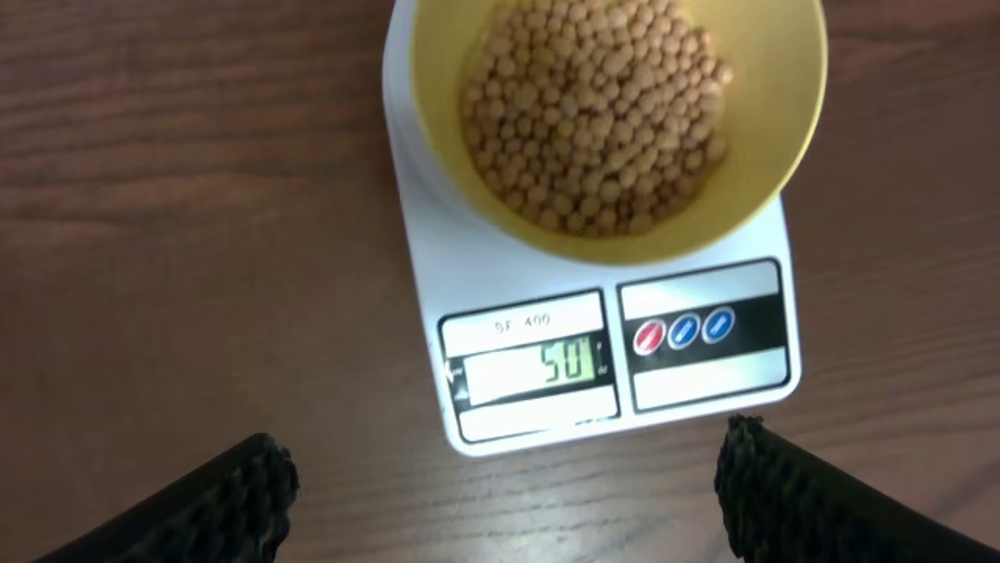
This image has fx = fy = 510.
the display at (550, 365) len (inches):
2
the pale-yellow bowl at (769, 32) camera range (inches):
6
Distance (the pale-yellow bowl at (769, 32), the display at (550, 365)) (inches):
5
